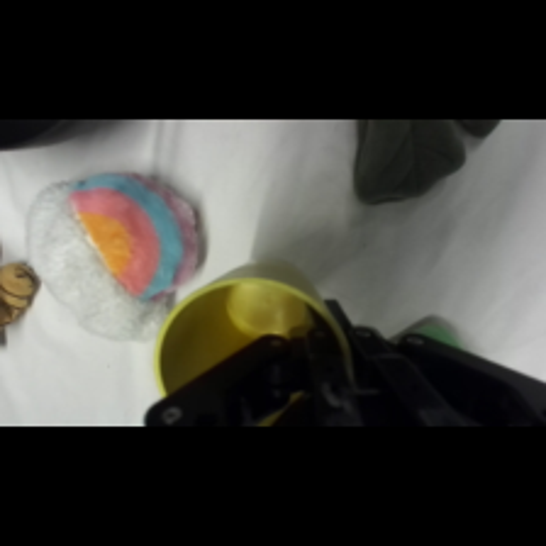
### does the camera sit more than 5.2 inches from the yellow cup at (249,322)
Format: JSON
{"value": true}

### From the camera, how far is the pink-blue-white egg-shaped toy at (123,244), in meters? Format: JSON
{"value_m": 0.182}

